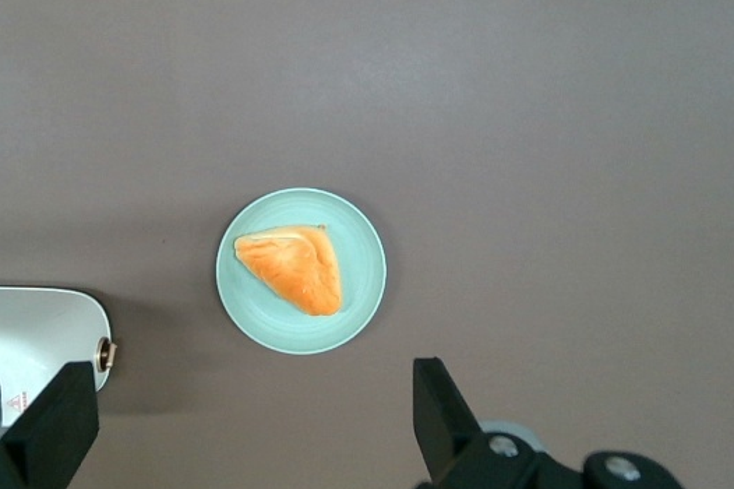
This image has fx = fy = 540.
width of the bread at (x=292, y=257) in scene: 9.6 cm
